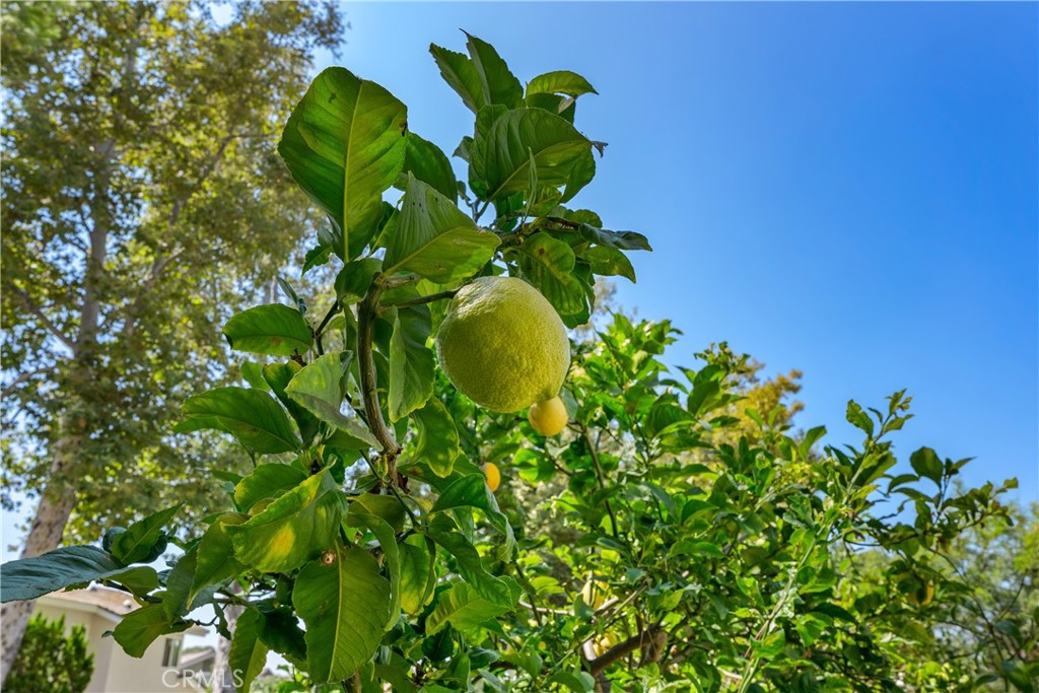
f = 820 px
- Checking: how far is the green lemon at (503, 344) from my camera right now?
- 46.4 cm
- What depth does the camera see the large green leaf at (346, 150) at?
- 44.3 cm
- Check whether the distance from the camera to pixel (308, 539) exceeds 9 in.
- yes
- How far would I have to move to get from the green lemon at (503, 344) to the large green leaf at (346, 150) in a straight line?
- 13.6 cm
